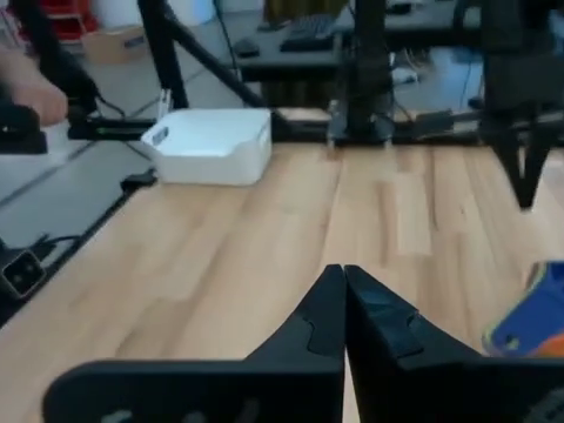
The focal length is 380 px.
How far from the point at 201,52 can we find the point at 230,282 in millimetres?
452

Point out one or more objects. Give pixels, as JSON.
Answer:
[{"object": "basket", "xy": [213, 145]}]

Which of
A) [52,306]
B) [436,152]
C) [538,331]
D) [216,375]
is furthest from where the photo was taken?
[436,152]

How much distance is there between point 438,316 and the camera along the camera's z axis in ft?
1.248

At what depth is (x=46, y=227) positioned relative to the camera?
2.149 meters

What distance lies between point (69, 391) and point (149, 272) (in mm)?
476

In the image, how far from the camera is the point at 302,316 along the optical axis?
0.073 meters

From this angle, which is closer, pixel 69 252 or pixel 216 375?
pixel 216 375

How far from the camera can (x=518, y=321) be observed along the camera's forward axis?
29.1 cm

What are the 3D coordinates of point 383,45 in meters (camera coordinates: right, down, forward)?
(0.167, -0.271, 0.612)

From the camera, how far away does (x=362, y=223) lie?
0.519 m

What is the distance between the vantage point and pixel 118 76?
4315mm

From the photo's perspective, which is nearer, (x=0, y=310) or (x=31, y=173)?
(x=0, y=310)

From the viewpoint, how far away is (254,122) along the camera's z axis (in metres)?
0.680

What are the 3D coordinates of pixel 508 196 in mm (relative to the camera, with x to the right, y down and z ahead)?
(333, -21, 535)

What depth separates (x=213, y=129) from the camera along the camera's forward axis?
0.708m

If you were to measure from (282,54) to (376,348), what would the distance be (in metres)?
1.120

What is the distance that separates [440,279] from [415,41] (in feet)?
2.404
